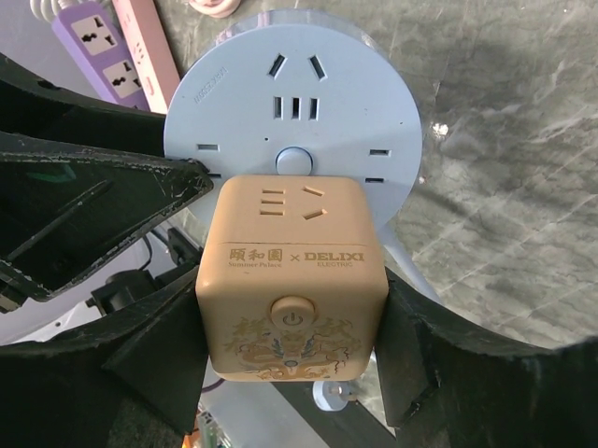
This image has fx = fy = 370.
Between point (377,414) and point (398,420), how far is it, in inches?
Close to 11.9 inches.
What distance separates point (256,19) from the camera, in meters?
I'd say 0.124 meters.
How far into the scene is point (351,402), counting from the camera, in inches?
Around 15.0 inches.
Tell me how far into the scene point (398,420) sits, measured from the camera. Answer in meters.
0.096 meters from the camera.
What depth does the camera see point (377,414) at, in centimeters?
Close to 36.0 centimeters.
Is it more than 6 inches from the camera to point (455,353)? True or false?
False
